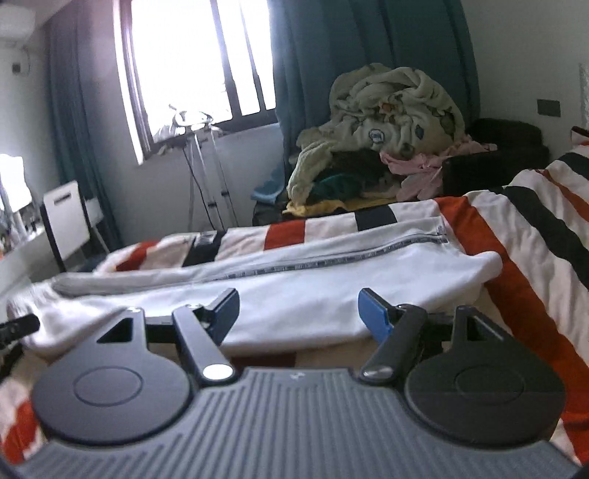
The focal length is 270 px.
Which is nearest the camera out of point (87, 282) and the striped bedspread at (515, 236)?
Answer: The striped bedspread at (515, 236)
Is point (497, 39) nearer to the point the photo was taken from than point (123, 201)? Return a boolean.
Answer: True
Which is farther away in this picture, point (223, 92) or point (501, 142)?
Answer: Point (223, 92)
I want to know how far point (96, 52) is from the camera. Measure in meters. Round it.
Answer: 1.3 meters
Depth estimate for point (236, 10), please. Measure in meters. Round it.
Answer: 1.4 meters
